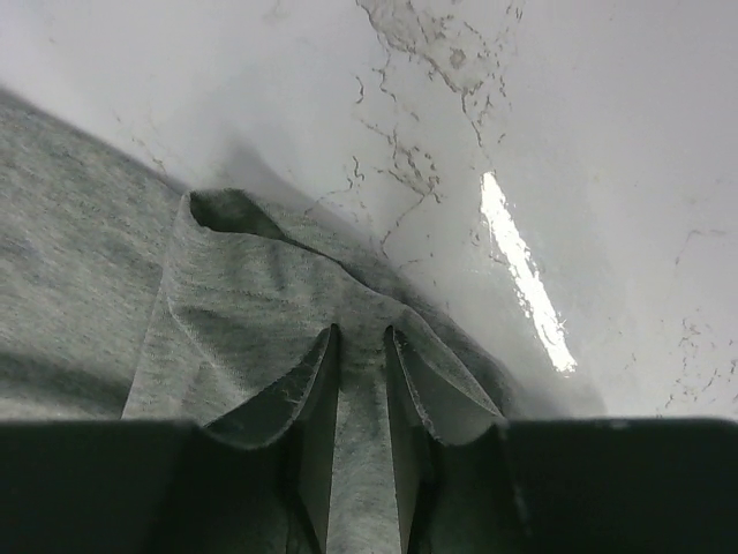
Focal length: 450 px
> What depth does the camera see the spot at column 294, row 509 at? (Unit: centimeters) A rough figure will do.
It's 8 centimeters away.
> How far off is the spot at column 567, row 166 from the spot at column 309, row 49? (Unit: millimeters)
~80 millimeters
